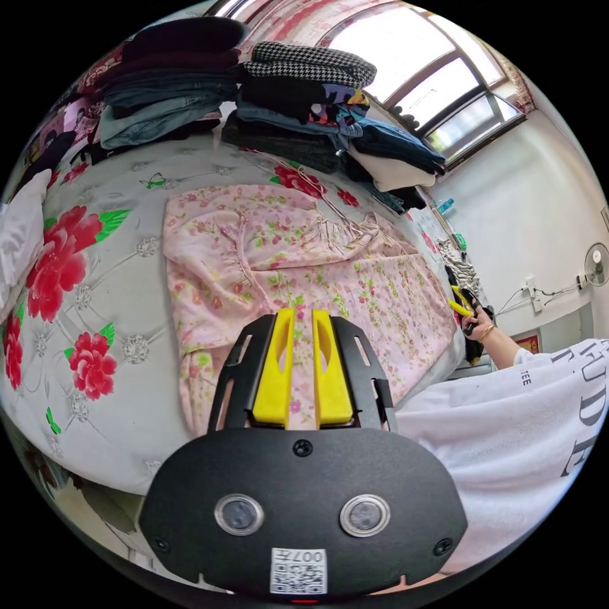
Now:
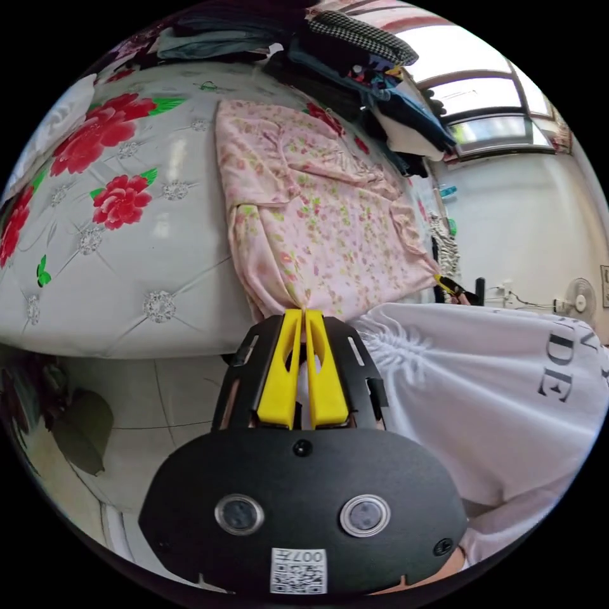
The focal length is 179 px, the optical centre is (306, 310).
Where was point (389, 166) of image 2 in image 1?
[382, 210]
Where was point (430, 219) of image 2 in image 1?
[438, 246]
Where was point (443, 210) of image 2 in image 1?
[447, 228]
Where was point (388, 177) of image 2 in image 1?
[384, 227]
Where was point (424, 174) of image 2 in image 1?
[422, 204]
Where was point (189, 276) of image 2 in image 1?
[175, 445]
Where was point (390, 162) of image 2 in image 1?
[383, 204]
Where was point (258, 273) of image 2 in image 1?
hidden
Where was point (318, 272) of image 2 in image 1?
hidden
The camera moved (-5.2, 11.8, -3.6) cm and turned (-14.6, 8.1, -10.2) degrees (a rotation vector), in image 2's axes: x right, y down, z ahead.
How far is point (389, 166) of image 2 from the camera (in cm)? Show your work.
Same point in image 1: (382, 210)
Lens distortion: too large to triangulate
Depth ≈ 53.1 cm
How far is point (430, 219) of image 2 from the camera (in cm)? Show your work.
Same point in image 1: (438, 246)
Lens distortion: too large to triangulate
Depth ≈ 87.3 cm
